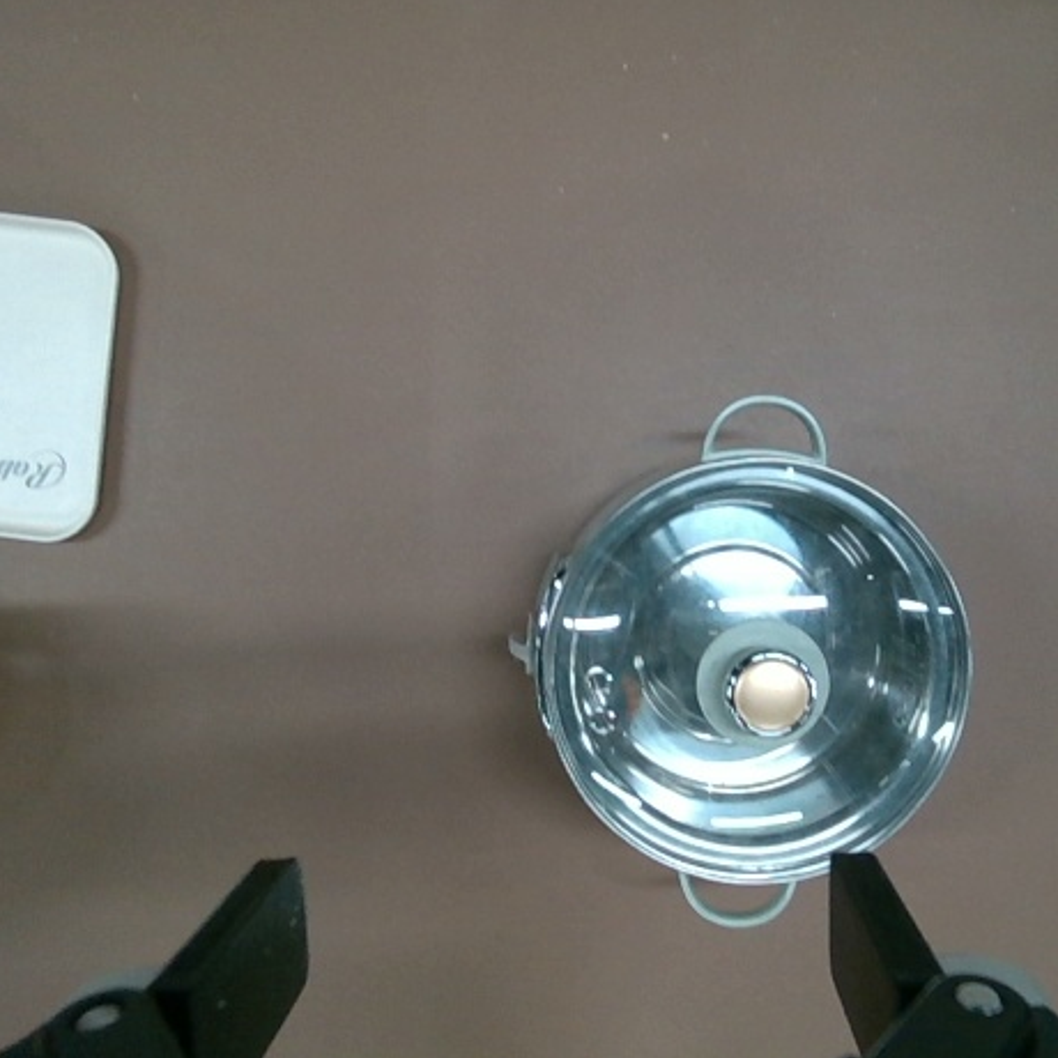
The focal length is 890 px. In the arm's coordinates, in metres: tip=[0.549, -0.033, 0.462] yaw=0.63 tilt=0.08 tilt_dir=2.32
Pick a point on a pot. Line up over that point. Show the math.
Pot: pixel (746, 645)
Going straight down, the gripper lands at: (610, 619)
Gap right in the picture ≈ 0.073 m
Gap up in the picture ≈ -0.002 m
Picture right, in the arm's axes = (cos(yaw), sin(yaw)) = (cos(0.63), sin(0.63)) = (0.808, 0.589)
Picture up, in the arm's axes = (-sin(yaw), cos(yaw)) = (-0.589, 0.808)
Move = gap right × picture right + gap up × picture up = 0.073 × (0.808, 0.589) + (-0.002) × (-0.589, 0.808) = (0.060, 0.041) m
New position = tip + move = (0.549, -0.033) + (0.060, 0.041) = (0.609, 0.008) m
Distance to move = √(0.060² + 0.041²) = 0.073 m
Lined up before moving (within 0.02 m)? 0.073 ≥ 0.02, so no
